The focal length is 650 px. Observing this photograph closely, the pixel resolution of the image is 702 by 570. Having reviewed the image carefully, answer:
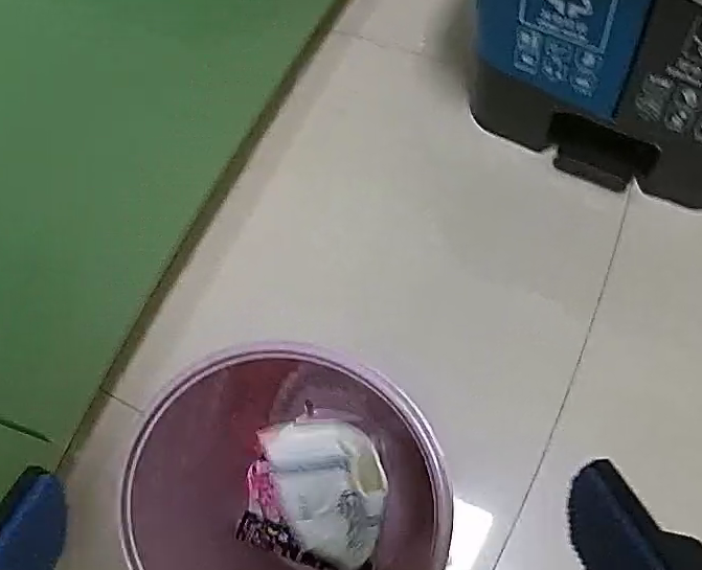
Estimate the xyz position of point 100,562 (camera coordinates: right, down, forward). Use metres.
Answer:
(-0.277, 0.311, 0.635)

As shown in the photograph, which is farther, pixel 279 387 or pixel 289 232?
pixel 289 232

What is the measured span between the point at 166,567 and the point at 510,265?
50.4 centimetres

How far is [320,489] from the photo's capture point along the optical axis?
0.487 metres

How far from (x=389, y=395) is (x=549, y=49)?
43.5 centimetres

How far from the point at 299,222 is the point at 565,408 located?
379 millimetres

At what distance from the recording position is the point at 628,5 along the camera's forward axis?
50.9 cm

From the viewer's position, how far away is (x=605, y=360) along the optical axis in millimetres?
675

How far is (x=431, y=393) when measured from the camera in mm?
681

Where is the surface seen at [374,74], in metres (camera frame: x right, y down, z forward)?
(0.034, -0.291, 0.861)

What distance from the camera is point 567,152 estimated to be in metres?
0.747

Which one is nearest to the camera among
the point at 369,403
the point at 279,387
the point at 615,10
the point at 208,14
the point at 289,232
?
the point at 369,403

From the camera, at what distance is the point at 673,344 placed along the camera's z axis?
672 mm

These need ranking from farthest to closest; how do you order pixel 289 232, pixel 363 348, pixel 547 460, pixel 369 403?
pixel 289 232 → pixel 363 348 → pixel 547 460 → pixel 369 403

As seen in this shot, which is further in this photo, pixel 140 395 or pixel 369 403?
pixel 140 395

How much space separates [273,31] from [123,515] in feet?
1.897

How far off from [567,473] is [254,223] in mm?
467

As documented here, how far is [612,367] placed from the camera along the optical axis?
0.671 metres

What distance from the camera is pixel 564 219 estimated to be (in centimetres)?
74.8

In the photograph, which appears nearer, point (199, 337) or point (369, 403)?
point (369, 403)

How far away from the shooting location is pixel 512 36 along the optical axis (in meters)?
0.629

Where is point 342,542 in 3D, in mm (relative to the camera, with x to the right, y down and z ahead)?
(-5, 203, 482)

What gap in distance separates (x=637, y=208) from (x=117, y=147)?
600 mm
